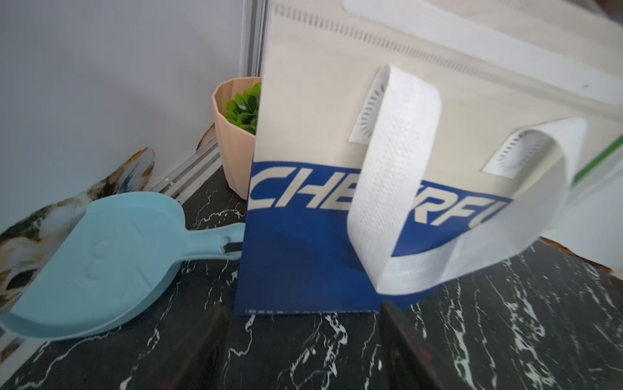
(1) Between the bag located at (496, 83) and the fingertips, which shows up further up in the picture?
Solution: the bag located at (496, 83)
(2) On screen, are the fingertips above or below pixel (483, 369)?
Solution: above
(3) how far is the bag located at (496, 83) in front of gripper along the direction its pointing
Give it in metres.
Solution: 0.039m
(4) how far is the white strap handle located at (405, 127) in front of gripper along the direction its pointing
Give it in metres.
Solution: 0.019m
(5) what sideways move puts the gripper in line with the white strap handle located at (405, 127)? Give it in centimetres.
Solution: right by 3.7cm
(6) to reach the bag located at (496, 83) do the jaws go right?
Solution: yes
